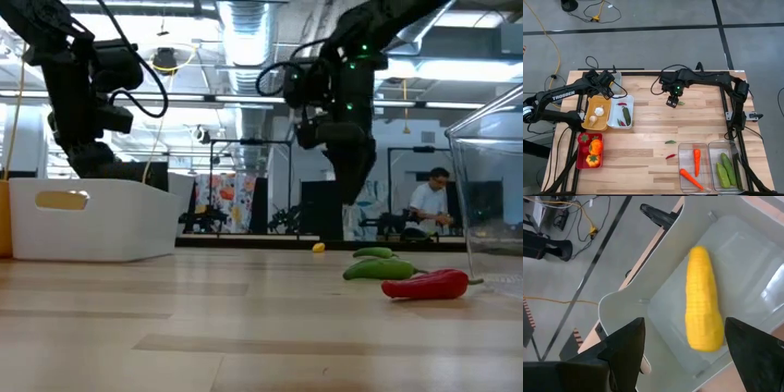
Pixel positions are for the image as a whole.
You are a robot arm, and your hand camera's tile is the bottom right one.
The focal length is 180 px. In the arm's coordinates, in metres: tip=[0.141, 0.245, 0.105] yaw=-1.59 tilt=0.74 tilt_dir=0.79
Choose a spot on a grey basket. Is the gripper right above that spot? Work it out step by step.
Grey basket: pixel (754, 267)
Going straight down, the gripper lands at: (732, 323)
Gap right in the picture ≈ 0.028 m
Gap up in the picture ≈ 0.062 m
Picture right, in the arm's axes = (cos(yaw), sin(yaw)) = (cos(-1.59), sin(-1.59)) = (-0.019, -1.000)
Picture up, in the arm's axes = (-sin(yaw), cos(yaw)) = (1.000, -0.019)
Move = gap right · picture right + gap up · picture up = 0.028 · (-0.019, -1.000) + 0.062 · (1.000, -0.019) = (0.061, -0.029) m
Target = tip + move = (0.141, 0.245) + (0.061, -0.029) = (0.202, 0.216) m
Length of the move = √(0.061² + (-0.029)²) = 0.068 m
Lined up (within 0.02 m)? 0.068 ≥ 0.02, so no
